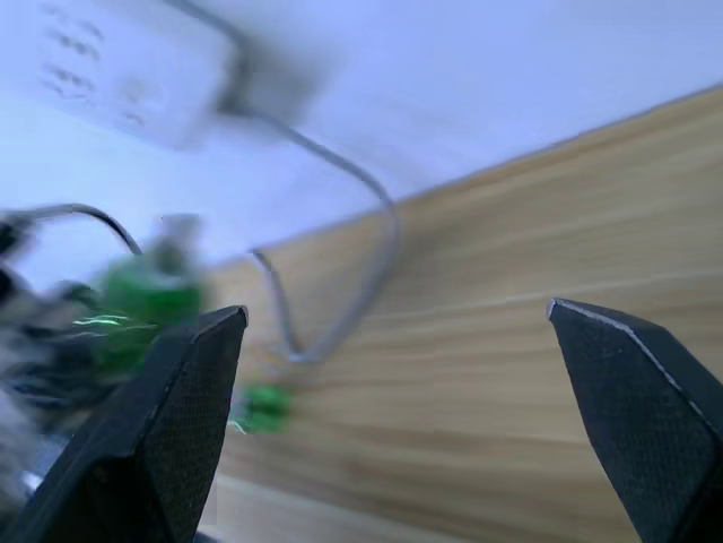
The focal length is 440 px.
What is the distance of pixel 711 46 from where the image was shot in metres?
0.210

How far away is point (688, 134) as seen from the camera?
0.234 metres

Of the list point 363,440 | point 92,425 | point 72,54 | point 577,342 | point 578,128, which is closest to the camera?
point 92,425

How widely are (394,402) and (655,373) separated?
0.258 metres

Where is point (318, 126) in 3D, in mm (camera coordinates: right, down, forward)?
(-28, -94, 287)

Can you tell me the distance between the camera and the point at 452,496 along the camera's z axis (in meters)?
0.264

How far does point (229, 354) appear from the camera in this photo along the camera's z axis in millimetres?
94

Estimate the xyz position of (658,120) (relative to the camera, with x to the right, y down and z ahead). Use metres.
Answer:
(0.169, -0.086, 0.247)

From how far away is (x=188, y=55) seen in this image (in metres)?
0.208

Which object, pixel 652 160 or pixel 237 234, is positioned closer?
pixel 652 160

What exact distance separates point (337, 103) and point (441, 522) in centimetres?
26.0

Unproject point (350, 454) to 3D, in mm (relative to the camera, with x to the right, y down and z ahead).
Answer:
(-8, 135, 325)

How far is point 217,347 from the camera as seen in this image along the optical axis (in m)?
0.085

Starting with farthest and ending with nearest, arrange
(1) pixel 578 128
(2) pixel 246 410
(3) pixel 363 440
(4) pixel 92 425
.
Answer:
1. (2) pixel 246 410
2. (3) pixel 363 440
3. (1) pixel 578 128
4. (4) pixel 92 425

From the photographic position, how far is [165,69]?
0.700 ft

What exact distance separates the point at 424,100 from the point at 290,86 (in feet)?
0.259

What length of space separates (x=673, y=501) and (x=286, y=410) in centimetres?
35.2

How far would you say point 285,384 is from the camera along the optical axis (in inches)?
15.70

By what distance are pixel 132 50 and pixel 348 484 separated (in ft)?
0.979

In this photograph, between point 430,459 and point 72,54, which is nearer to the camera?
point 72,54

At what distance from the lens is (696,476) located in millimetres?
61

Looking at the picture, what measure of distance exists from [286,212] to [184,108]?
18.1 cm
